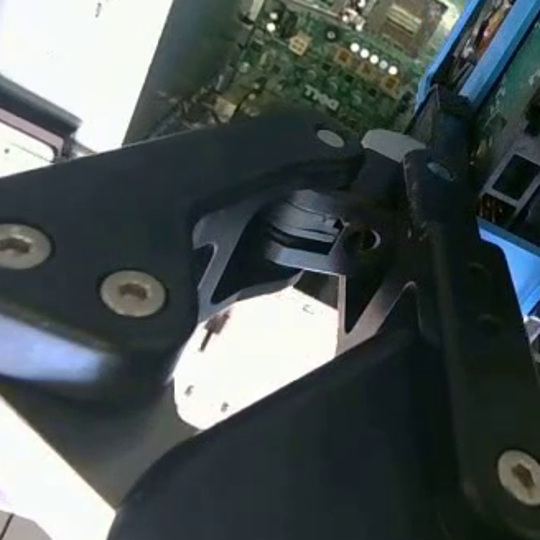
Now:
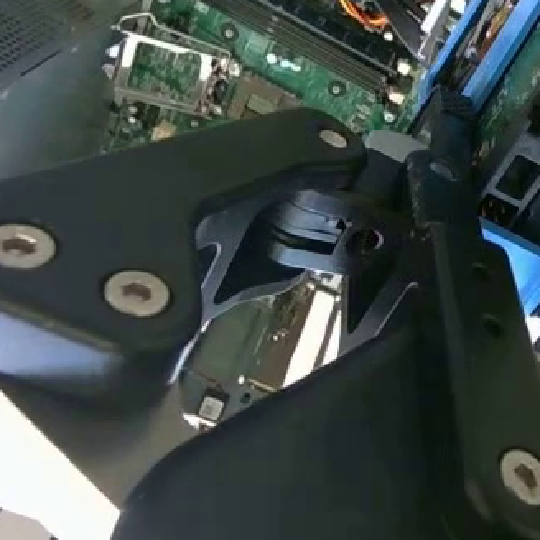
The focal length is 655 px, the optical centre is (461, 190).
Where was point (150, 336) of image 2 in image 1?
on the gripper
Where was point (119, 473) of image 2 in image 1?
on the gripper
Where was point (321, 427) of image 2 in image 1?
on the gripper
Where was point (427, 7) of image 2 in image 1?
out of view
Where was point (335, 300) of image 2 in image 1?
hidden
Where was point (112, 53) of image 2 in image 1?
out of view
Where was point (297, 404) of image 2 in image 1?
on the gripper
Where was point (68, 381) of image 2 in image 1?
on the gripper
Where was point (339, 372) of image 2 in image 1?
on the gripper
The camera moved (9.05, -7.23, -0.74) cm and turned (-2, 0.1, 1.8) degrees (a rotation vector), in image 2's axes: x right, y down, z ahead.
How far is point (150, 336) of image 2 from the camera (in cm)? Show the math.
In image 1: it moves with the camera, so can't triangulate
Depth by eye: about 6.6 cm
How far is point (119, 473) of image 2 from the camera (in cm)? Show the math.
In image 1: it moves with the camera, so can't triangulate
Depth by eye: about 6.2 cm
